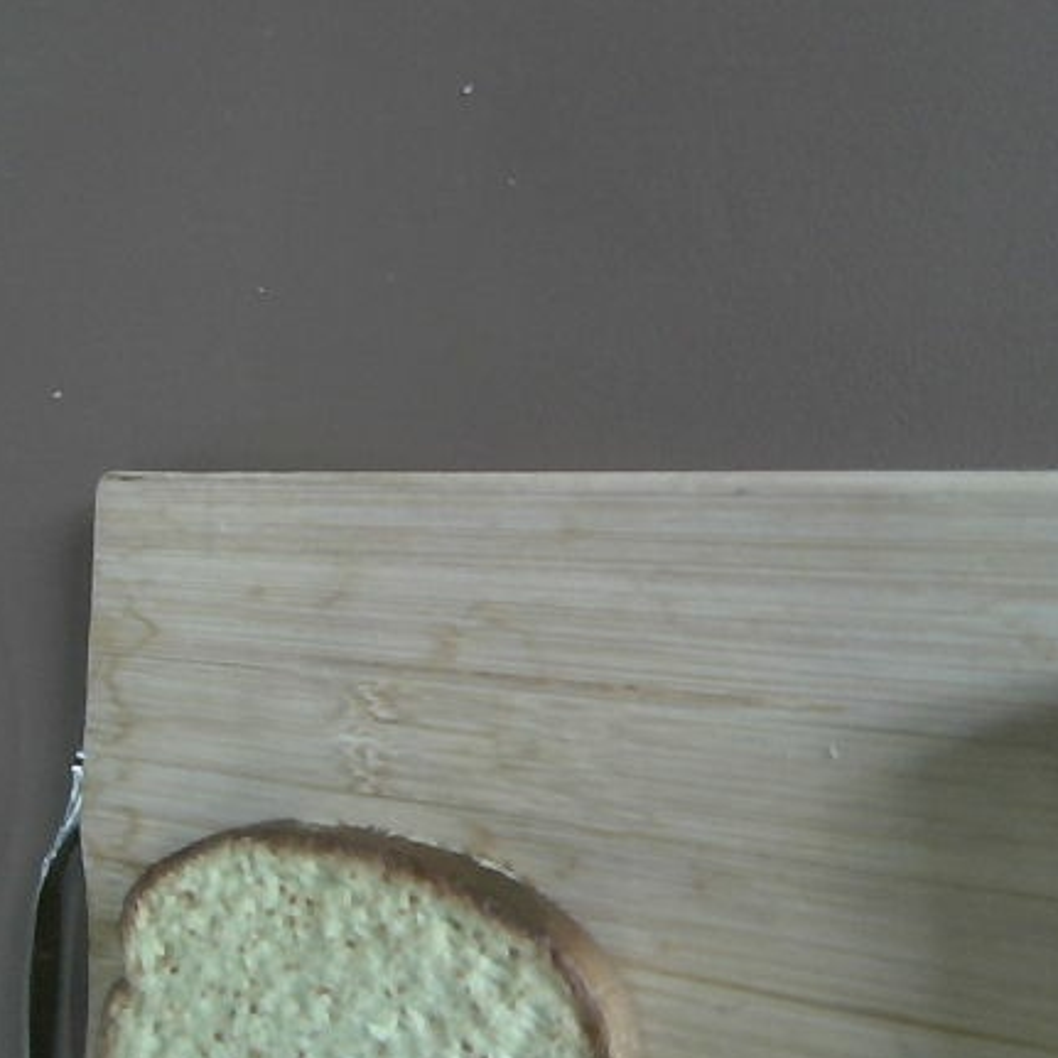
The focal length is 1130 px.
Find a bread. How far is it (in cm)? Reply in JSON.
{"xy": [315, 965], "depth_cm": 21.4}
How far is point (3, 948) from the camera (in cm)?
28.8
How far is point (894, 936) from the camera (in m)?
0.192
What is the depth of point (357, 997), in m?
0.211
